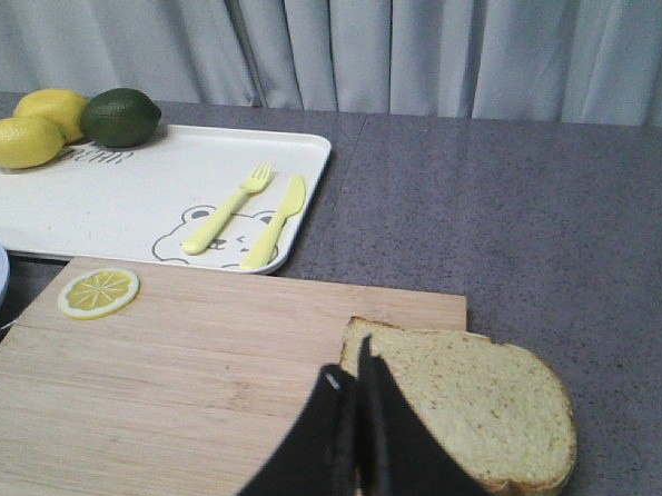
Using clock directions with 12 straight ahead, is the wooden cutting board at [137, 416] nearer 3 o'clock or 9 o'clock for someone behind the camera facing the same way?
9 o'clock
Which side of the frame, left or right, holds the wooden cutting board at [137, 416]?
left
